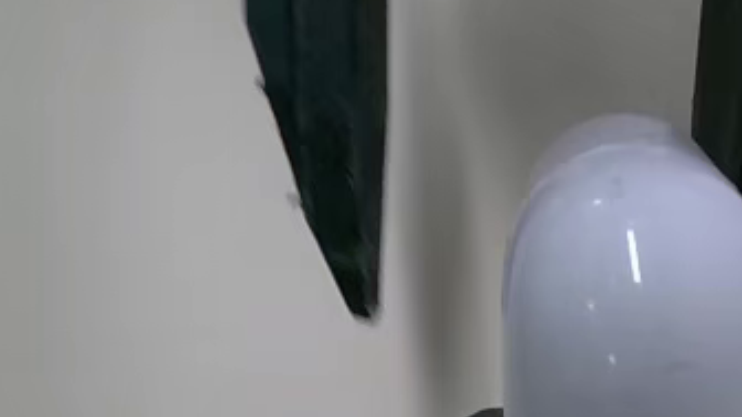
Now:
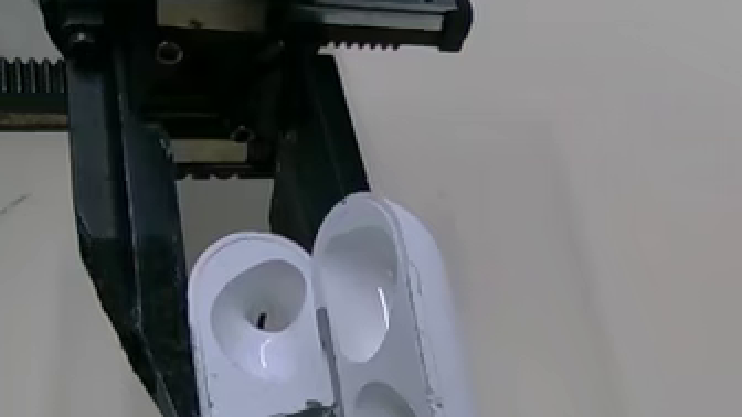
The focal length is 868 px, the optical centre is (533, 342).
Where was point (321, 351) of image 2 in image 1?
moved
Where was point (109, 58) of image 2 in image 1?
out of view
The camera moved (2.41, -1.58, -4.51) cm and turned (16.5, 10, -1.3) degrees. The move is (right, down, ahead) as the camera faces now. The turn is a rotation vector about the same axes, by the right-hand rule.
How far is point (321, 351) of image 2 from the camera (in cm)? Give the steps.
In image 1: it moved, so can't triangulate
Estimated depth ≈ 12.9 cm
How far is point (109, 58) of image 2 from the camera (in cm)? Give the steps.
In image 1: out of view, so can't triangulate
Estimated depth ≈ 14.9 cm
